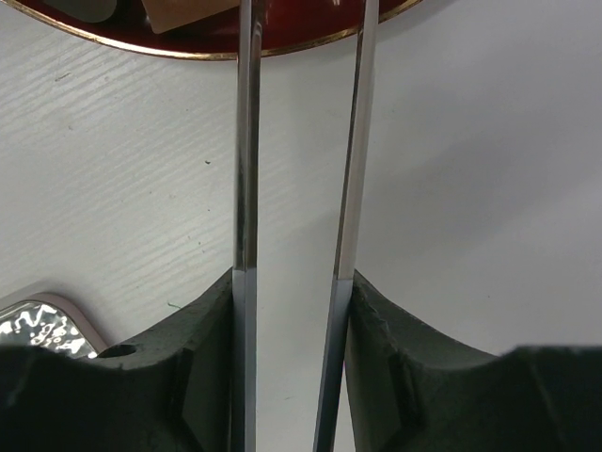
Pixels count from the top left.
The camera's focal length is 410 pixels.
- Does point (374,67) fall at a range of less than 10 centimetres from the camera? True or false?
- false
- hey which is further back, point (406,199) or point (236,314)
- point (406,199)
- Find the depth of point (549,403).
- approx. 3.2 centimetres
